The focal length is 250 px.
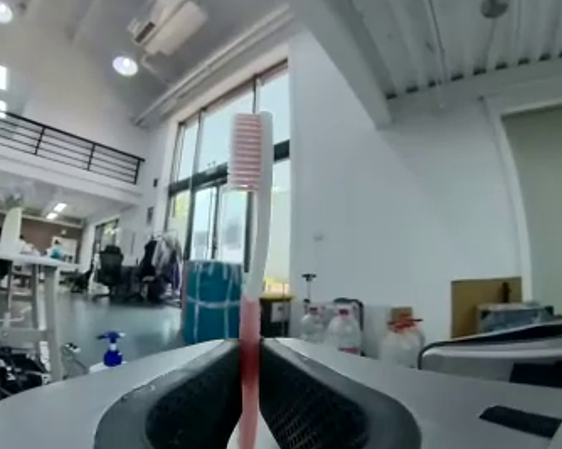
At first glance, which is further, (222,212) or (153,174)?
(153,174)

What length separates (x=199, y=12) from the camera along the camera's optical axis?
337.2cm

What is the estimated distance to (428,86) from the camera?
2.241m

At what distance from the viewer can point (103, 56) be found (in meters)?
4.395

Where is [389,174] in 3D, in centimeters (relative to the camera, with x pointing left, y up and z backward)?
(-108.4, 49.3, -245.3)

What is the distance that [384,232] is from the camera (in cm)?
241.5

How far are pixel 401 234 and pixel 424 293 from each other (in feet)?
1.870

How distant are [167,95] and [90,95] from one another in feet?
6.407

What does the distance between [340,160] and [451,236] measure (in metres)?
1.356

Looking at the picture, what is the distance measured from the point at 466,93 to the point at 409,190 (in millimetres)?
1142

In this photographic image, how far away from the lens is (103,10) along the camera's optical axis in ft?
10.972

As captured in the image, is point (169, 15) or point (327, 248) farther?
point (169, 15)

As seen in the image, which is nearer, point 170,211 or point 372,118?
point 372,118

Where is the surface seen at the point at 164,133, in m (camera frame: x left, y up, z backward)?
(2.597, 2.064, -5.131)

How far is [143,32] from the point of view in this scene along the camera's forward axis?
318.0 cm

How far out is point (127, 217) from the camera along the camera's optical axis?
5.454 meters

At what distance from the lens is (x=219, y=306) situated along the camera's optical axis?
7.645ft

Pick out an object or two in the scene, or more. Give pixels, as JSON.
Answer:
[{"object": "pink toothbrush", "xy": [251, 291]}]
